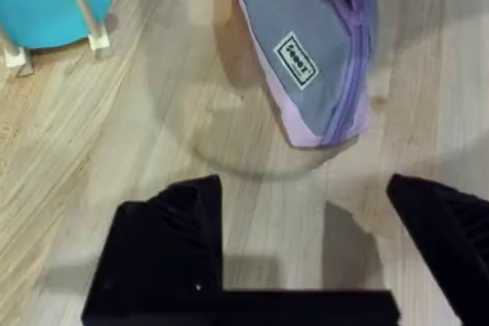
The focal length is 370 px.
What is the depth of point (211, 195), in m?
0.18
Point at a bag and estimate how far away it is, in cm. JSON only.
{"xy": [311, 27], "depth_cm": 26.8}
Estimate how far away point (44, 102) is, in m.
0.31
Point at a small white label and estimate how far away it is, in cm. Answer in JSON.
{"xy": [295, 58], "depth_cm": 28.1}
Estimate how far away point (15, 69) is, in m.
0.30
